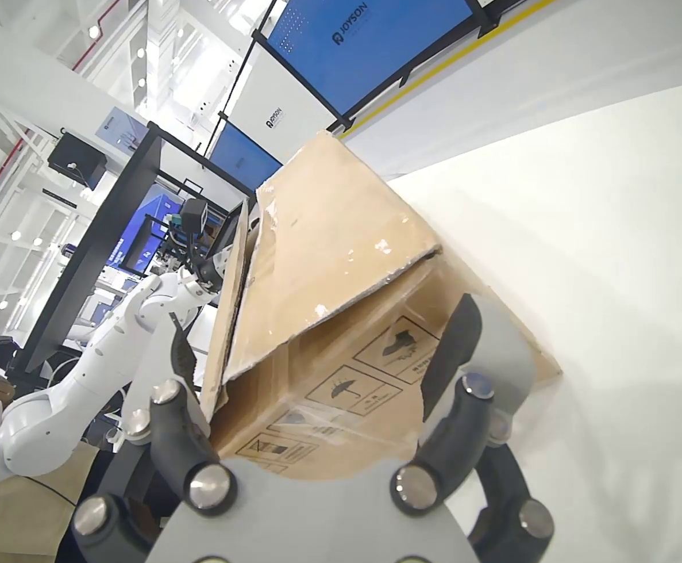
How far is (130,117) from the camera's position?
3.107m

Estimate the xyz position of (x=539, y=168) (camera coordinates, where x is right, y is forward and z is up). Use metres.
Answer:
(0.201, 0.281, 0.113)

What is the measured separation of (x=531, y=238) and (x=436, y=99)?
2062mm

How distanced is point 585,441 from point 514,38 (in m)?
2.160

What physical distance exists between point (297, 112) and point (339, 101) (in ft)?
1.662

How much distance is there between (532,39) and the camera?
1.394 m

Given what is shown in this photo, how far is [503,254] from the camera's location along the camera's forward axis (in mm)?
274

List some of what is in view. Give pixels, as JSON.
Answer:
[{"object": "box", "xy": [335, 239]}]

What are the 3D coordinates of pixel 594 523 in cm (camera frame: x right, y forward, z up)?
(14.9, 15.0, -14.1)

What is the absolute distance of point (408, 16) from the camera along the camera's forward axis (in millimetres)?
1871

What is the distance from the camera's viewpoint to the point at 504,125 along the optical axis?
1302mm

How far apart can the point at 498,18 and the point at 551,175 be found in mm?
2298

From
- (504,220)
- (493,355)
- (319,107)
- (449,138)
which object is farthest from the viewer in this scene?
(319,107)

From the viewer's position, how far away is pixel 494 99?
1.433 metres

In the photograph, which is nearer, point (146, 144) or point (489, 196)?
point (489, 196)

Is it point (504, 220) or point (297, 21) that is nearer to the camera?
point (504, 220)

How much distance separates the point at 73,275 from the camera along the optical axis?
654 mm

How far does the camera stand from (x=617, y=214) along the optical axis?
0.210 metres
